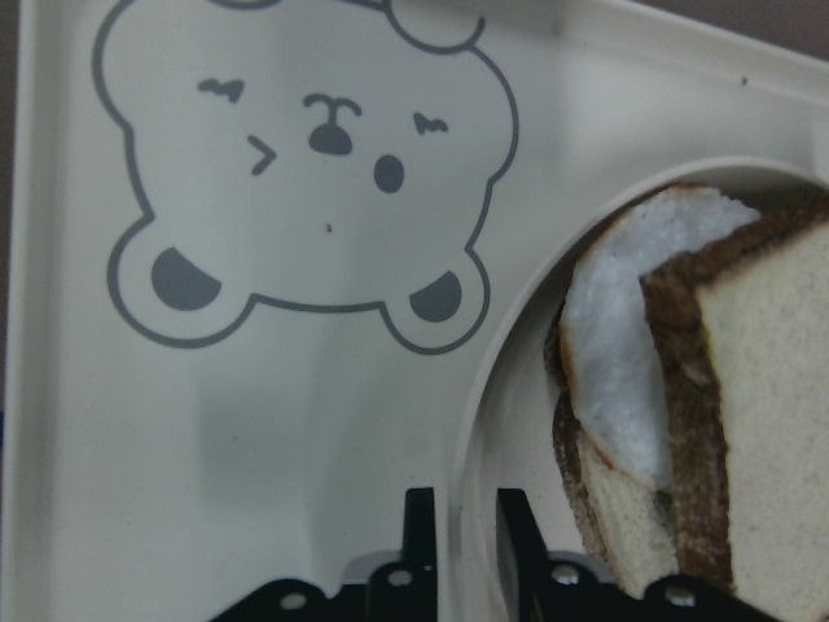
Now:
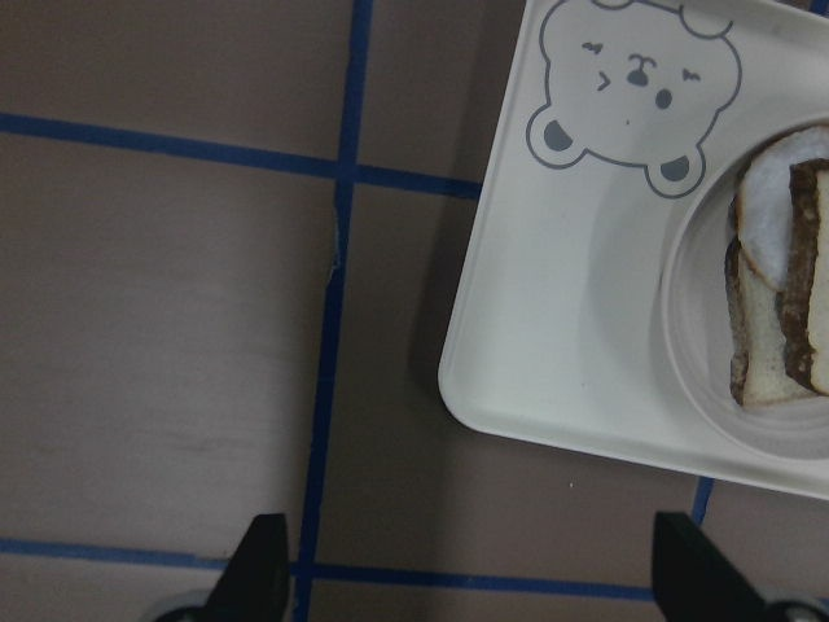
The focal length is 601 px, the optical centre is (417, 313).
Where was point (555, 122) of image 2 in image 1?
[172, 252]
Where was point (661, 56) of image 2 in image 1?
[367, 93]
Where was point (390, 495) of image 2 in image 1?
out of view
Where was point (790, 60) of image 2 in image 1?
[591, 79]
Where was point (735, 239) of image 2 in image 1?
[566, 406]
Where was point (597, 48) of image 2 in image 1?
[234, 90]
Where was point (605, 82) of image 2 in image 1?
[265, 156]
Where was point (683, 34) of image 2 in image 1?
[400, 48]
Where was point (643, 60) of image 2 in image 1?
[333, 104]
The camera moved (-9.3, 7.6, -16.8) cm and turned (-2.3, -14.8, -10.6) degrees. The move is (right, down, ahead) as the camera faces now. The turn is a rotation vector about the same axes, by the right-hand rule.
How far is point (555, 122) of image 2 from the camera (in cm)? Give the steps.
In image 1: (172, 252)
Lens distortion: small
Corrected for the turn = (172, 252) rotated by (2.3, 14.8, 10.6) degrees = (354, 204)
Disparity in x = 354 - 555 = -201 px
Pixels from centre = 354 - 417 = -63 px
Depth = (focal length * move right - pixels from centre * move ahead) / disparity = (601 * (-9.3) - (-63) * (-16.8)) / (-201) = (-5589.3 - 1058.4) / (-201) = -6647.7 / (-201) = 33.1 cm
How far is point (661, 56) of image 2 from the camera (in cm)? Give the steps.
In image 1: (367, 93)
Lens distortion: small
Corrected for the turn = (367, 93) rotated by (2.3, 14.8, 10.6) degrees = (569, 69)
Disparity in x = 569 - 661 = -92 px
Pixels from centre = 569 - 417 = 152 px
Depth = (focal length * move right - pixels from centre * move ahead) / disparity = (601 * (-9.3) - 152 * (-16.8)) / (-92) = (-5589.3 - (-2553.6)) / (-92) = -3035.7 / (-92) = 33.0 cm
